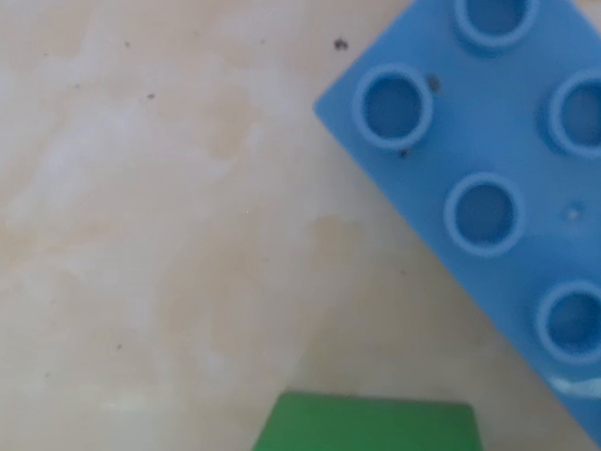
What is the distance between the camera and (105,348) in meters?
0.108

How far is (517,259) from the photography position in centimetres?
7.1

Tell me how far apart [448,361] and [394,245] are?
2.0 centimetres

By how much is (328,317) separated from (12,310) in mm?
56

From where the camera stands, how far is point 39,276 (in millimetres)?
109

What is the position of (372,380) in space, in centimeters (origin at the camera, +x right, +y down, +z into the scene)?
(1.2, 2.4, 9.8)

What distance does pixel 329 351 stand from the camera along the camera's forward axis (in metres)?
0.099

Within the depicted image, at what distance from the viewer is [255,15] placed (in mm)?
97

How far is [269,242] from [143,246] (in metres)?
0.022

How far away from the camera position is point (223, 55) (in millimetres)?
99

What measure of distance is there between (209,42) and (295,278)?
0.038m

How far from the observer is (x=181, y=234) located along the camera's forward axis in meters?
0.103

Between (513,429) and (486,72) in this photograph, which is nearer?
(486,72)

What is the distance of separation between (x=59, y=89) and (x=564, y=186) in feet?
0.268

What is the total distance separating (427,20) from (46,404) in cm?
8.9

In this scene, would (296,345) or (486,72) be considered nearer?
(486,72)

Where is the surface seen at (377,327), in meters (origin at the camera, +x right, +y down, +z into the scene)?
(0.013, 0.015, 0.097)

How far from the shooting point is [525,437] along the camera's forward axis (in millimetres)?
94

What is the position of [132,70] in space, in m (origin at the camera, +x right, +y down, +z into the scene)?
(-0.027, -0.024, 0.102)

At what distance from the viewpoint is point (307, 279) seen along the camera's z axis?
99 mm
